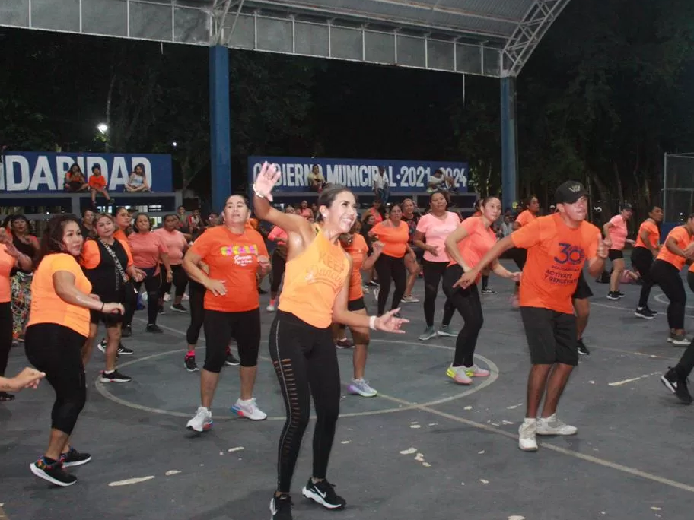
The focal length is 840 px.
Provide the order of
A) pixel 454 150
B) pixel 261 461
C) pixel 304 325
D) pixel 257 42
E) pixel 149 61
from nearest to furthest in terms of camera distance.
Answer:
pixel 304 325, pixel 261 461, pixel 257 42, pixel 149 61, pixel 454 150

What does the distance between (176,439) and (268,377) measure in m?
2.42

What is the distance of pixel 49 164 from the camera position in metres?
21.9

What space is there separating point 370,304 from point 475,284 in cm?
873

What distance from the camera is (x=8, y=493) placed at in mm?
5888

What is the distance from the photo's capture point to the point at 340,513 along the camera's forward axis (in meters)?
5.27

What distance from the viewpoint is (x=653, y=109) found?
114 feet

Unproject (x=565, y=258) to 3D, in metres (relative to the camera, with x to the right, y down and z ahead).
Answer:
(1.73, -0.02, 6.54)

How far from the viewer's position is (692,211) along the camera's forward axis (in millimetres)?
26041

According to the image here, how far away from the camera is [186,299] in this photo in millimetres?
18439

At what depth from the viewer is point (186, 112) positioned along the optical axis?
1513 inches

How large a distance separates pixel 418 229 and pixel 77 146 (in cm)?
3041

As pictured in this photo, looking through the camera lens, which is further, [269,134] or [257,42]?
[269,134]

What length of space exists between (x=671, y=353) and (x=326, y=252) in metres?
6.99

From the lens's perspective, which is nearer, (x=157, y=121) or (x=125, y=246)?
(x=125, y=246)

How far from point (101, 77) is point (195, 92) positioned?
406 centimetres

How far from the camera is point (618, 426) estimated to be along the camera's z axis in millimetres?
7108

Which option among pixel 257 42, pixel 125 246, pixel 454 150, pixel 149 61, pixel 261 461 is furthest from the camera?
pixel 454 150

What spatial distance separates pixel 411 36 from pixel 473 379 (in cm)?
2175

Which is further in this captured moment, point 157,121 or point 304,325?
point 157,121

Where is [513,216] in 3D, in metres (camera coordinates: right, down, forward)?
(5.11, -1.35, 25.53)

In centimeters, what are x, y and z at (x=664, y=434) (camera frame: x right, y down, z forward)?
(265, 146, 681)

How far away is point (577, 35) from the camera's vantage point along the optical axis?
33330 millimetres
